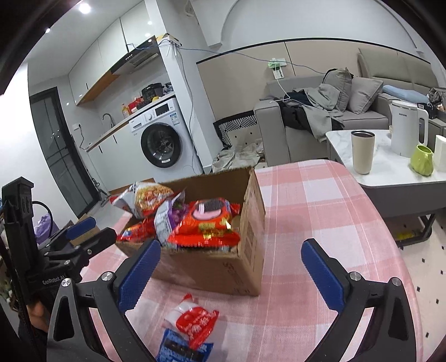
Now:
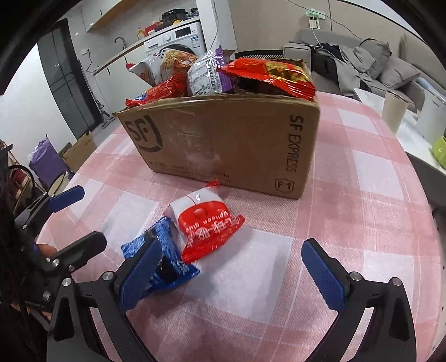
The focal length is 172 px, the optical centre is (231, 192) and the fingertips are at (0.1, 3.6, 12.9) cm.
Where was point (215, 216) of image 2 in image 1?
[199, 315]
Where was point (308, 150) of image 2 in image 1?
[245, 275]
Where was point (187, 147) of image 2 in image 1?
[168, 270]
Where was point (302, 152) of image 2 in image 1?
[242, 276]
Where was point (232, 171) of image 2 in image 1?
[203, 284]
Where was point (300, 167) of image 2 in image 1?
[245, 282]
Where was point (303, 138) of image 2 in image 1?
[237, 271]
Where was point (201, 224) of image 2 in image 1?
[192, 323]
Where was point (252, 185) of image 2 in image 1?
[220, 291]
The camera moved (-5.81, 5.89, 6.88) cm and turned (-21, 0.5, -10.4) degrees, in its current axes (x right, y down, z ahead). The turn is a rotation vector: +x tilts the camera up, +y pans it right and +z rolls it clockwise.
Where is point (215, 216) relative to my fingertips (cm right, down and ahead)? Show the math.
Match in image 1: (199, 315)
Lens distortion: too large to triangulate
Depth by eye ≈ 15.0 cm
Right of the camera = (x - centre x) × depth / focal length = (215 - 231) × 15.0 / 172 = -1.4 cm
Down from the camera = (y - centre y) × depth / focal length = (216 - 192) × 15.0 / 172 = 2.1 cm
Offset = (right, down, depth) - fingertips = (-1.4, 2.1, 15.0) - (0.1, 3.6, 12.9) = (-1.5, -1.5, 2.1) cm
Between the fingers? no
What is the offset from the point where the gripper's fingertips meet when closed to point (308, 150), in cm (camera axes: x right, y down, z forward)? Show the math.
Match in image 1: (245, 275)
Lens distortion: too large to triangulate
Depth by eye ≈ 12.4 cm
Right of the camera ≈ 6.2 cm
Down from the camera ≈ -3.4 cm
Offset = (right, down, depth) - fingertips = (6.2, -3.4, 12.4) - (0.1, 3.6, 12.9) = (6.1, -7.0, -0.5) cm
Between the fingers? no
